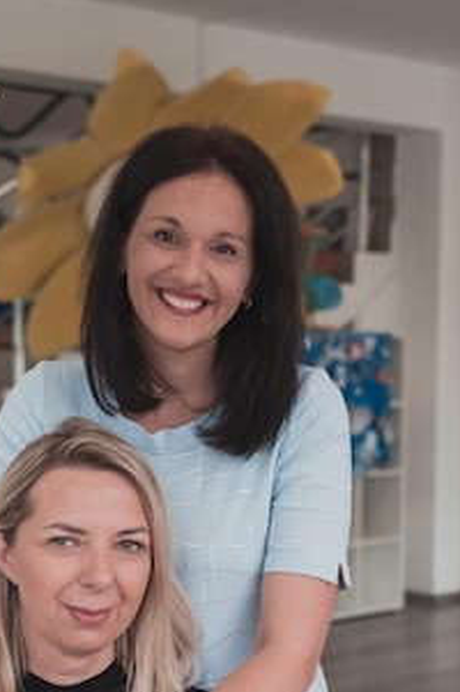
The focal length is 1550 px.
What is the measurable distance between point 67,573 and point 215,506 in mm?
201

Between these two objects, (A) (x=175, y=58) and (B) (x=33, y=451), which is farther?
(A) (x=175, y=58)

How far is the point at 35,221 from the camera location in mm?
4658

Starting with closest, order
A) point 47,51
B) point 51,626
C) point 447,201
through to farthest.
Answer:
point 51,626 < point 47,51 < point 447,201

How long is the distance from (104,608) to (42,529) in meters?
0.10

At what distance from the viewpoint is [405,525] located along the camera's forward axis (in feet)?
25.2

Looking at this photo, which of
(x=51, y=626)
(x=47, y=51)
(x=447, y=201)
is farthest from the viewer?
(x=447, y=201)

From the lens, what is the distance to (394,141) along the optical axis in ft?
25.2

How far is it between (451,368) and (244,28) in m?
2.05

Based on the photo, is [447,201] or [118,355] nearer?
[118,355]

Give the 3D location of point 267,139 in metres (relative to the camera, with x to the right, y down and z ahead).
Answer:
(0.11, -0.62, 4.75)

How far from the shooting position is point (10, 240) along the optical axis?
184 inches

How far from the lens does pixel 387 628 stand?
6.95 m

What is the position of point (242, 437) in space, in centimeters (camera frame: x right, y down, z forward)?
(1, 9, 159)

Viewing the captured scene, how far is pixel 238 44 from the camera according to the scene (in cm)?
652

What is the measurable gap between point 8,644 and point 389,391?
5999 millimetres

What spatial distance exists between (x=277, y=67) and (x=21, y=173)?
2.30 meters

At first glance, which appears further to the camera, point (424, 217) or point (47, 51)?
point (424, 217)

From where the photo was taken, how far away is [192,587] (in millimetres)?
1594

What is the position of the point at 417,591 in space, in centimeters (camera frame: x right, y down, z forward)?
(93, 122, 767)

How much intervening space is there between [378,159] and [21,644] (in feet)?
21.1

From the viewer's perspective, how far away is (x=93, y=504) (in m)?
1.47

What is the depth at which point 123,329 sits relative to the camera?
1.66 metres
